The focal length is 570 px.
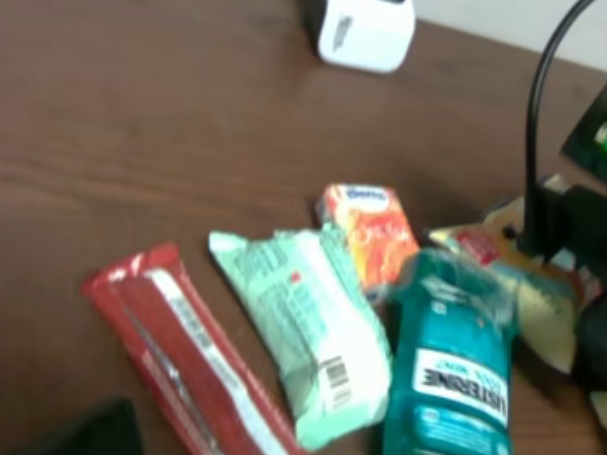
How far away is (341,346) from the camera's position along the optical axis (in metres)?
0.28

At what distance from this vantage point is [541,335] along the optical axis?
32.0 centimetres

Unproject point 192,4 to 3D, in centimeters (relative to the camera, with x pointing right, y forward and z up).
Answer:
(-9.3, 51.5, 19.3)

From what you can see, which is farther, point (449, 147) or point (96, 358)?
point (449, 147)

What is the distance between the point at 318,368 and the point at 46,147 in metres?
0.21

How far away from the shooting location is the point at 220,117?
0.42m

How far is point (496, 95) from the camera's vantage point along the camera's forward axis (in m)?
0.59

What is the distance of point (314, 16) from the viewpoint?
530 millimetres

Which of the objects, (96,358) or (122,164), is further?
(122,164)

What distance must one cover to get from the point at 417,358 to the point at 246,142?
206 millimetres

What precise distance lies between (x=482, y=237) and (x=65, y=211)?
238 millimetres

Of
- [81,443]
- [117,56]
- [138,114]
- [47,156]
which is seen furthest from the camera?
[117,56]

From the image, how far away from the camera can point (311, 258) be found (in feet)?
0.96

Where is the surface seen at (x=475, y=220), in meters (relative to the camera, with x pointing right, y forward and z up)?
(0.135, 0.431, 0.006)

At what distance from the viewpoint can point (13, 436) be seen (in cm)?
24.6

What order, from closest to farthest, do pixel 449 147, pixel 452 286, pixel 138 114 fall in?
pixel 452 286
pixel 138 114
pixel 449 147

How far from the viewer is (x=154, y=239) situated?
331 millimetres

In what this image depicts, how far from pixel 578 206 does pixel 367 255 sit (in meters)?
0.12

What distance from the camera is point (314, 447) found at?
0.890 ft

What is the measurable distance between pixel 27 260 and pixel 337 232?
15.3cm

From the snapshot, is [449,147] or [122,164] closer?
[122,164]

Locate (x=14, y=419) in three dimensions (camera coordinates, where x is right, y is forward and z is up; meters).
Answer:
(-0.114, 0.250, -0.077)

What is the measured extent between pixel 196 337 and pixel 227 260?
39mm
